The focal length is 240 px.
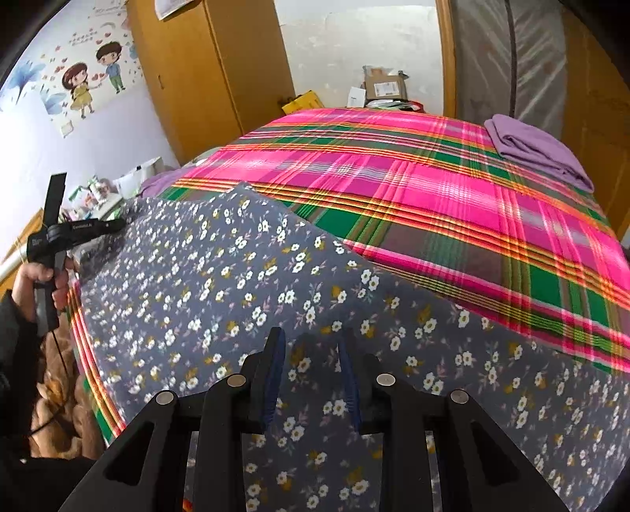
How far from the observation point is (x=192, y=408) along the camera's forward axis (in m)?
0.06

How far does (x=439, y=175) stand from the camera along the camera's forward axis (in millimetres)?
251

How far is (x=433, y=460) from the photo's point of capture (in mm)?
77

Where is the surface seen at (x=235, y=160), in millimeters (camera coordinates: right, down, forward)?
(-141, -194, 385)

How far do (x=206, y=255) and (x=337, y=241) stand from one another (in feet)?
0.39

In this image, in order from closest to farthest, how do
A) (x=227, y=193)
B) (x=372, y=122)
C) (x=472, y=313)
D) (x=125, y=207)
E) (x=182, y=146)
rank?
(x=472, y=313), (x=227, y=193), (x=125, y=207), (x=372, y=122), (x=182, y=146)

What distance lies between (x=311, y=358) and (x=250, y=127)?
134.2 centimetres

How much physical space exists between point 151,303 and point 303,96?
1476mm

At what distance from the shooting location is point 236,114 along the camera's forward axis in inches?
40.08

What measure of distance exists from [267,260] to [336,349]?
0.286 feet

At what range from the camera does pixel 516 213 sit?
190 millimetres

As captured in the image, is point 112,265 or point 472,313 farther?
point 112,265

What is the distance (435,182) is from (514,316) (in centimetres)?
17.7

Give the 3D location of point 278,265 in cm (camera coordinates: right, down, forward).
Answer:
(-2.6, -0.3, 17.7)

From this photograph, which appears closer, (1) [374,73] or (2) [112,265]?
(2) [112,265]

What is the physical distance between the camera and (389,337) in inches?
4.96

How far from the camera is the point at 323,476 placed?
87 mm

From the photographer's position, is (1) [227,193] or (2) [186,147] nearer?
(1) [227,193]

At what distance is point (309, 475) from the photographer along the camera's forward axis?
0.289 feet

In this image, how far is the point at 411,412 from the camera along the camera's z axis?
0.195ft

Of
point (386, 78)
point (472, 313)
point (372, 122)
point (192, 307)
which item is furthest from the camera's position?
point (386, 78)

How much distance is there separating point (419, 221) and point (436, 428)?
0.590ft

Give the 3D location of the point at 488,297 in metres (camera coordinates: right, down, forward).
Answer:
(0.125, 0.019, 0.141)
